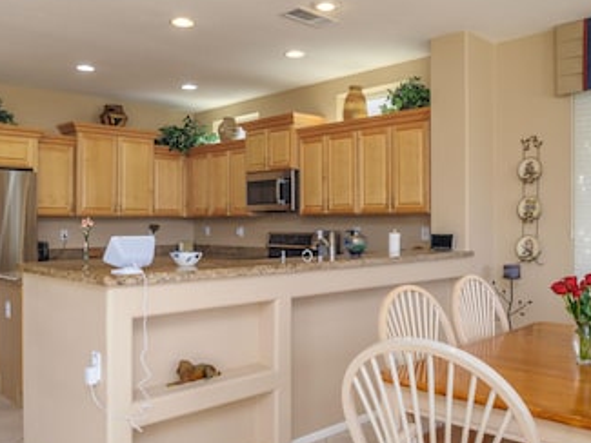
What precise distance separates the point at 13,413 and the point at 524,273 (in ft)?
12.4

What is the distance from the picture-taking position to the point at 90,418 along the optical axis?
8.40 ft

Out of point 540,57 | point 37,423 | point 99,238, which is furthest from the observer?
point 99,238

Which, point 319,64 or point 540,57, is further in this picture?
point 319,64

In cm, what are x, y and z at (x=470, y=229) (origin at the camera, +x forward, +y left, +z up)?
(432, -127, -6)

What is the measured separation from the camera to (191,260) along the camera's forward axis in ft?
9.43

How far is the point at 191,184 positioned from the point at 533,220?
3.89 m

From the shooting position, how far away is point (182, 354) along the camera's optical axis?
2927 mm

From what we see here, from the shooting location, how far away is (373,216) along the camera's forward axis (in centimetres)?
543

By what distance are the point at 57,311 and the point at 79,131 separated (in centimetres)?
364

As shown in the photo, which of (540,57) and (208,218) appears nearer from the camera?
(540,57)

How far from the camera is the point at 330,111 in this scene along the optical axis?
19.3ft

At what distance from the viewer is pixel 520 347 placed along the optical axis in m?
2.54

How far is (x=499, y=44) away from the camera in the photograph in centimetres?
460

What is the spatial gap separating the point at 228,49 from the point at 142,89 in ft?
6.01

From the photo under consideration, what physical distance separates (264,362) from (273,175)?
9.29 feet

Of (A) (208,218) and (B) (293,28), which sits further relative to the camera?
(A) (208,218)

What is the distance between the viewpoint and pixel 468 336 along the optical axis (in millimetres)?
2935

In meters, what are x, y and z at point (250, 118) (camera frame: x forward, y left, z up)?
(6.86, 0.53, 1.20)

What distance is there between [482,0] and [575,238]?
1802 millimetres

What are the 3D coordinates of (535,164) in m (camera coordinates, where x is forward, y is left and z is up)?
(4.42, -1.78, 0.43)

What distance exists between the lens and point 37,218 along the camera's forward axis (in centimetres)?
579

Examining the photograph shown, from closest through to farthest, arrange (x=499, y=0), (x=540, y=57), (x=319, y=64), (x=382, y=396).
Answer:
(x=382, y=396), (x=499, y=0), (x=540, y=57), (x=319, y=64)
